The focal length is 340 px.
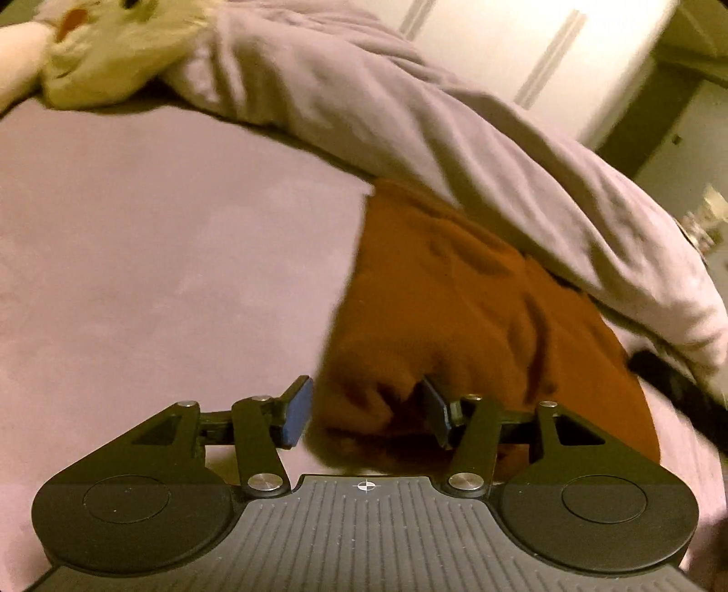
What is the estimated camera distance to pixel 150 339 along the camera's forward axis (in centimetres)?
16.5

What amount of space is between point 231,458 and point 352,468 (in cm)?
6.3

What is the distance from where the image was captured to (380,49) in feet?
1.401

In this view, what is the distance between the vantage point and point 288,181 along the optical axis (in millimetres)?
313

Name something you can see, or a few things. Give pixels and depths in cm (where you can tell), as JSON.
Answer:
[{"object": "purple bed sheet", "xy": [159, 255], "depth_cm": 20.2}, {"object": "rust-orange garment", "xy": [460, 319]}]

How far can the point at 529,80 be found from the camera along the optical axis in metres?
1.539

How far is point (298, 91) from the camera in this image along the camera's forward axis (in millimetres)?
327

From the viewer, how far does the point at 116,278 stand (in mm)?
176

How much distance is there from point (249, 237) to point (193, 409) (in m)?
0.183

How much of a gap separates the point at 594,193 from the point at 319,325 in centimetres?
40.0

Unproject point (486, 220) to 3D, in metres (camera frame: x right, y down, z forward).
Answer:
(0.140, -0.092, 0.368)

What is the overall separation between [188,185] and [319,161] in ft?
0.520

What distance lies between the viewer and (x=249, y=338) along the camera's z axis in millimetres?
194

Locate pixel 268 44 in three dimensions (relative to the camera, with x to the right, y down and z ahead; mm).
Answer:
(-117, -307, 311)

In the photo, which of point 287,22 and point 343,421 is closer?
point 343,421

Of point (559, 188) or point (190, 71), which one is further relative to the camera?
point (559, 188)

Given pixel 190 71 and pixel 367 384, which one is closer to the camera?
pixel 367 384

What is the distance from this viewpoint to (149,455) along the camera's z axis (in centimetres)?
6.0
